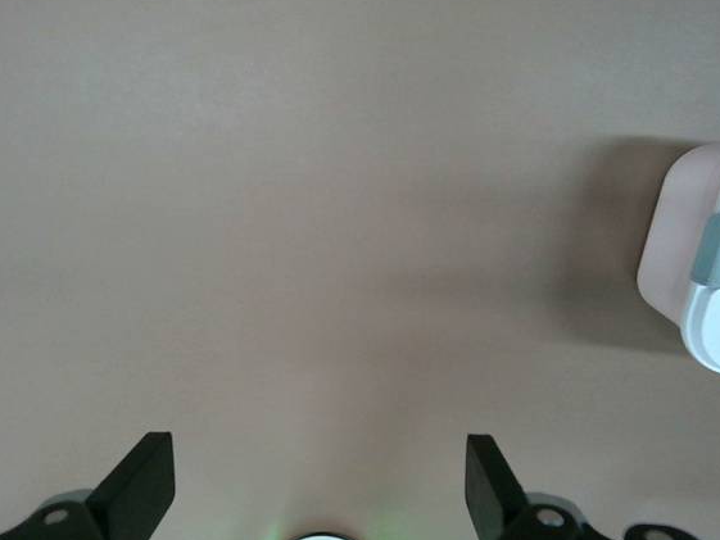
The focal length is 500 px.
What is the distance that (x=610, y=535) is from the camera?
72.5cm

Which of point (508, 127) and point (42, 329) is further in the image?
point (42, 329)

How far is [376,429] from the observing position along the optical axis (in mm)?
671

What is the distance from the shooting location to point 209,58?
0.54 m

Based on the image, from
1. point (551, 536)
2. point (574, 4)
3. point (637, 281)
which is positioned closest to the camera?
point (551, 536)

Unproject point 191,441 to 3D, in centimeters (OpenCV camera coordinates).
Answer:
(-23.0, 23.5, 67.2)

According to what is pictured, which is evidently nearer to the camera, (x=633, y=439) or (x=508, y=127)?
(x=508, y=127)

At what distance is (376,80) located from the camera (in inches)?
21.71

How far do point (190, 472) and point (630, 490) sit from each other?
62.2 cm

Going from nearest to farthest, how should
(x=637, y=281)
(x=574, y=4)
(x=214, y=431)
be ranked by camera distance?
(x=574, y=4), (x=637, y=281), (x=214, y=431)

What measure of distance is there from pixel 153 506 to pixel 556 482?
2.283ft

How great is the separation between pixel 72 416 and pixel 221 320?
25.5cm

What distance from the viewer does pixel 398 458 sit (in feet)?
2.25

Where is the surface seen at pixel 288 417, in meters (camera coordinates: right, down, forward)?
(-0.097, 0.198, 0.664)

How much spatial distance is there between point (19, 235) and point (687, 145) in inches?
31.36

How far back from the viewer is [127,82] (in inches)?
21.54

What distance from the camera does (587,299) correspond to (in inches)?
24.61

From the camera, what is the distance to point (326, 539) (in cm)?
70.6

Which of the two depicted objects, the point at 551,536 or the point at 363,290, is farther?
the point at 363,290

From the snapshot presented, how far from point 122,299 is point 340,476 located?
0.38 meters

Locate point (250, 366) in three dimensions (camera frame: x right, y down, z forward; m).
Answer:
(-0.142, 0.125, 0.643)

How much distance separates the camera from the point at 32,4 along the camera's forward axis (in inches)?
20.62

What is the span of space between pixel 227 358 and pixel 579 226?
467mm
